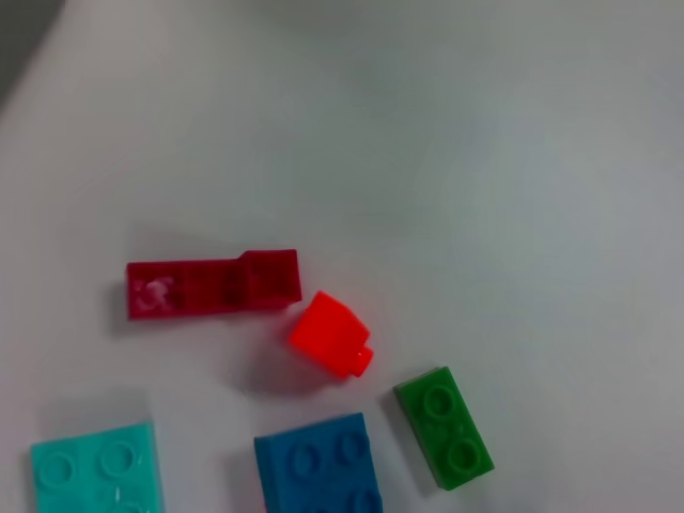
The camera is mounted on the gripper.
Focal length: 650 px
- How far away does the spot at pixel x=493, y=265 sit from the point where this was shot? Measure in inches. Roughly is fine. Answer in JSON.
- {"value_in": 8}
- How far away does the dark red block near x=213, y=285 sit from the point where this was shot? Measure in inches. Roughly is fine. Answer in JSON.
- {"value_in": 7}
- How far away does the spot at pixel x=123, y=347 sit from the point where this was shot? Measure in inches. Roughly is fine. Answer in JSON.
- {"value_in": 7}
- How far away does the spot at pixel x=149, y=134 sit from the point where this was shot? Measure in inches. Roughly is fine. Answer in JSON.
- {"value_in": 8}
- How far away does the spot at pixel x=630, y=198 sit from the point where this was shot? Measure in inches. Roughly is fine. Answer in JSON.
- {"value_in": 8}
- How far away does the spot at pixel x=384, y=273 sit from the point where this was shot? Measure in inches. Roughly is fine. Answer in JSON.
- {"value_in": 8}
